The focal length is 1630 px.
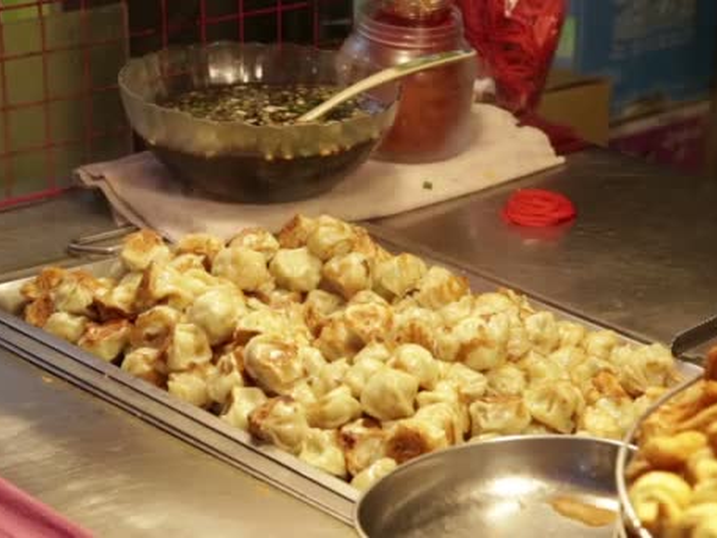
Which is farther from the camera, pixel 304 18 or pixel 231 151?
pixel 304 18

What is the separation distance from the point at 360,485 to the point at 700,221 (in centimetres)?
83

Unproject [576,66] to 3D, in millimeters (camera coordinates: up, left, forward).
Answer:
(387, -417, 3112)

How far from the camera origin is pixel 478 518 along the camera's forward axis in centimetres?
122

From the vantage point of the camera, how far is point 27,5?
1.96m

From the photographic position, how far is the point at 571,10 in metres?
3.09

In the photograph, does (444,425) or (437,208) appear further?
(437,208)

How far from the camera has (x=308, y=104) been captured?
6.48 feet

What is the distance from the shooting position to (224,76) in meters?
2.06

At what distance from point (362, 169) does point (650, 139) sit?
1410 millimetres

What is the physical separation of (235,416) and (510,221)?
0.65m

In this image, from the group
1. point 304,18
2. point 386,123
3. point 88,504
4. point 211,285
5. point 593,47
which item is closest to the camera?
point 88,504

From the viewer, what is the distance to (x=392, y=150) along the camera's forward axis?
6.86ft

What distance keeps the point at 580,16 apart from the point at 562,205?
46.7 inches

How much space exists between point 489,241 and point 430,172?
18 centimetres

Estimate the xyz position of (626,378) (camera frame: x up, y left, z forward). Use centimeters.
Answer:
(-10, -25, 151)

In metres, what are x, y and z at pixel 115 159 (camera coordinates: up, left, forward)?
(0.14, 0.32, 2.11)

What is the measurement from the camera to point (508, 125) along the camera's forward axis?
7.24 feet

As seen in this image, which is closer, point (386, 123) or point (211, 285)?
point (211, 285)

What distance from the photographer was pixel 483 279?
1782mm

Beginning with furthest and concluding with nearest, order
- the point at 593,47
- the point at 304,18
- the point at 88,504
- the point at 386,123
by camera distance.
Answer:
the point at 593,47, the point at 304,18, the point at 386,123, the point at 88,504

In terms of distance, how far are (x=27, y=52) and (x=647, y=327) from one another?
853 millimetres

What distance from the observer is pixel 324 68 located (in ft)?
6.75
